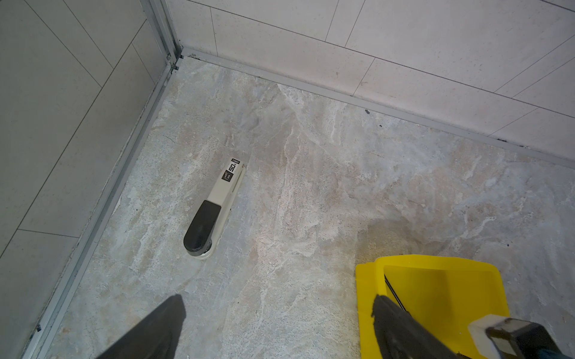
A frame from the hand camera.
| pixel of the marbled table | (311, 186) |
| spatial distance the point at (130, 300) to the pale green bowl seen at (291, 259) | Pale green bowl not found |
